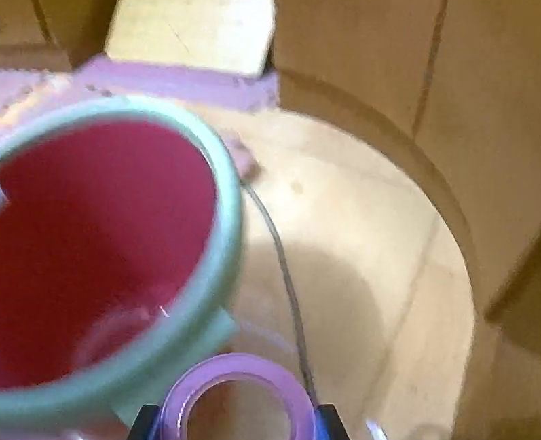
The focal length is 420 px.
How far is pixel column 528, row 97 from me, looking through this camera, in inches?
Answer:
That's 11.2 inches.
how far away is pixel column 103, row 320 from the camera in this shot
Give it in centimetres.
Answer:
It's roughly 43.2 centimetres from the lens.
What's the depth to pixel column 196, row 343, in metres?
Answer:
I'd estimate 0.193 metres.
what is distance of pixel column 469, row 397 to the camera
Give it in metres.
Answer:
Depth: 0.340 metres.
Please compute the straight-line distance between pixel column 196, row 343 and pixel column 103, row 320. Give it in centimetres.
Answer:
roughly 28.6 centimetres
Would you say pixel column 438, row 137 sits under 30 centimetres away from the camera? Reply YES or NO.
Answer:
NO
